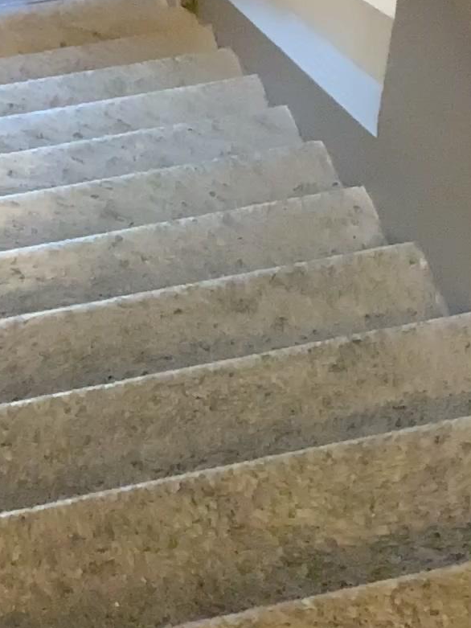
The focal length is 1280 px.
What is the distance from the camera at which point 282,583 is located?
2.05 m

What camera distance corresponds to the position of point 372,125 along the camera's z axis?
3.15m

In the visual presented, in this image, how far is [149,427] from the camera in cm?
241

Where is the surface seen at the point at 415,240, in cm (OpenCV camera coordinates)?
(41, -17, 294)

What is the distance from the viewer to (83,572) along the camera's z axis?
2052 millimetres

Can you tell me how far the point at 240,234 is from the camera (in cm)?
313

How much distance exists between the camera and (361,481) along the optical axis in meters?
2.19

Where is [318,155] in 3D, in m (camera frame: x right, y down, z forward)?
(0.23, -0.44, 3.56)

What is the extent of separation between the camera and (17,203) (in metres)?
3.45

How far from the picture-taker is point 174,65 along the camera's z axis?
4543 mm

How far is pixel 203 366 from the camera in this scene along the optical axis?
259 centimetres
